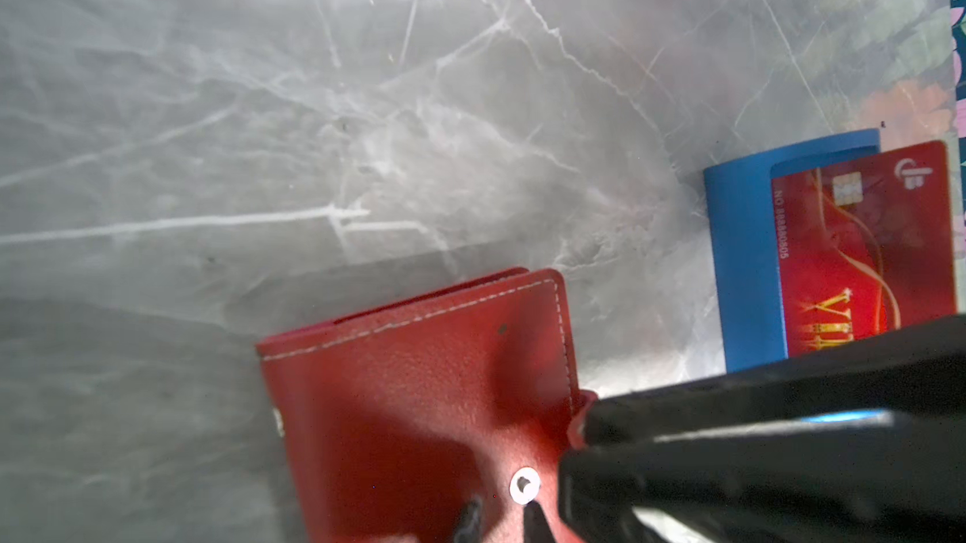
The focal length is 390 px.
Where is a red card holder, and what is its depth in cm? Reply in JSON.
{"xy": [427, 394], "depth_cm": 9.1}
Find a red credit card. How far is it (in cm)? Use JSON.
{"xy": [865, 212], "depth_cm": 14.9}
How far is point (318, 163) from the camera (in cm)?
9.2
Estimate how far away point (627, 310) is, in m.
0.143
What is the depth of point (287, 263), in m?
0.088
